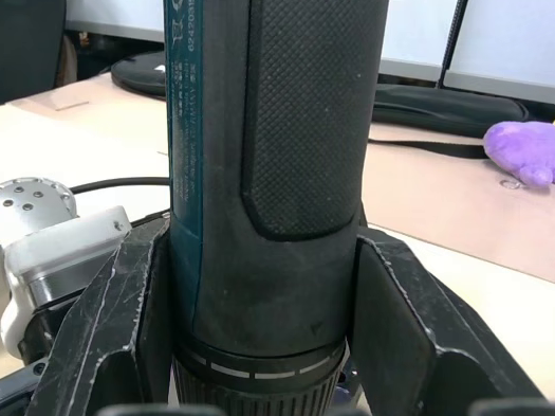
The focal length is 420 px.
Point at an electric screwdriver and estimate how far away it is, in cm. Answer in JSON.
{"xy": [277, 18], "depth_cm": 5.9}
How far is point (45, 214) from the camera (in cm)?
22.0
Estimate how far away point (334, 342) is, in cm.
8.1
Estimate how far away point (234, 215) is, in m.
0.067
